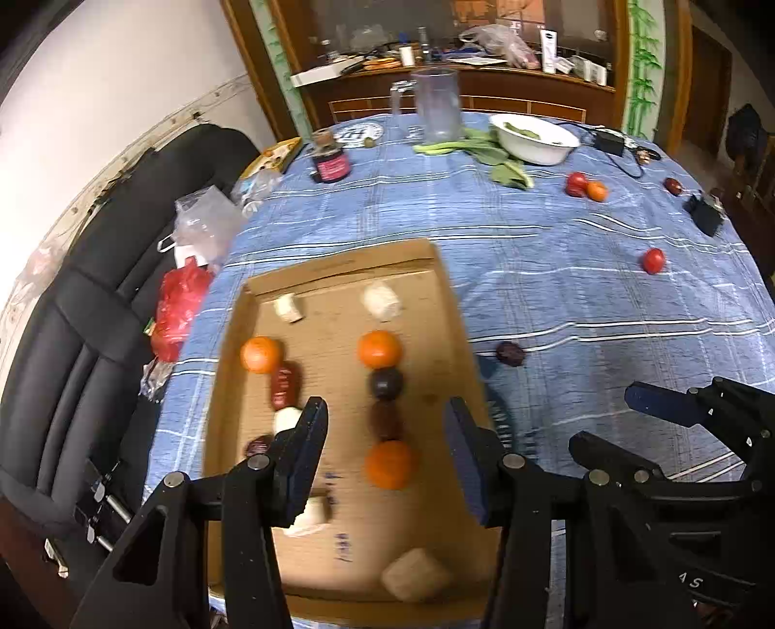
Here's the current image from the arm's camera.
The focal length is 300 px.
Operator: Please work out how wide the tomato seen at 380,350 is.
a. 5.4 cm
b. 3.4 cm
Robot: b. 3.4 cm
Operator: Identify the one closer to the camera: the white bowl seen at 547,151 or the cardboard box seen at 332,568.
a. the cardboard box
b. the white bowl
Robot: a. the cardboard box
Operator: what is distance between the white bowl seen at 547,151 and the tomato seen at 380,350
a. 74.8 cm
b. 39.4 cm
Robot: b. 39.4 cm
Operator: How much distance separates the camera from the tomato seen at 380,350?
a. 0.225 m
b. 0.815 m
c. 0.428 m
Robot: a. 0.225 m
